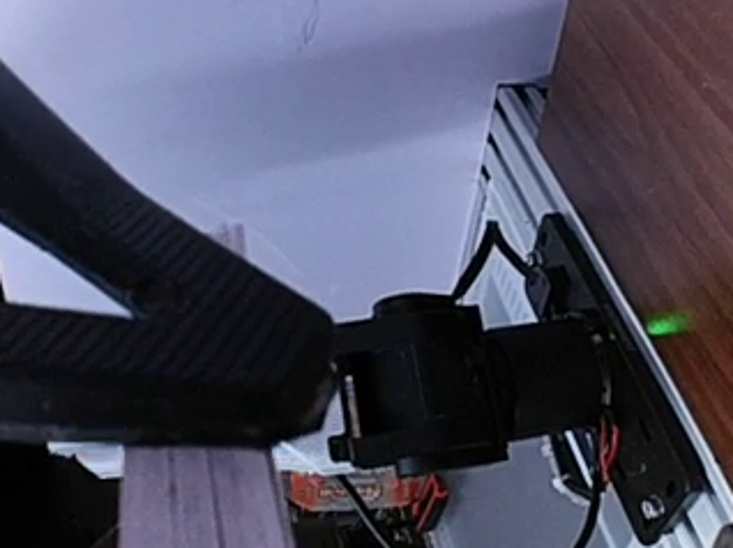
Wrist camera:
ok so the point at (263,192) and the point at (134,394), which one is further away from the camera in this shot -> I'd go with the point at (263,192).
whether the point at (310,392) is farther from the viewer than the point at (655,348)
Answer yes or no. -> No.
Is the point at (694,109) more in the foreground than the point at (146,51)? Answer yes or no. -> Yes.
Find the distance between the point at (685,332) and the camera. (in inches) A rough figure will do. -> It's roughly 14 inches from the lens.
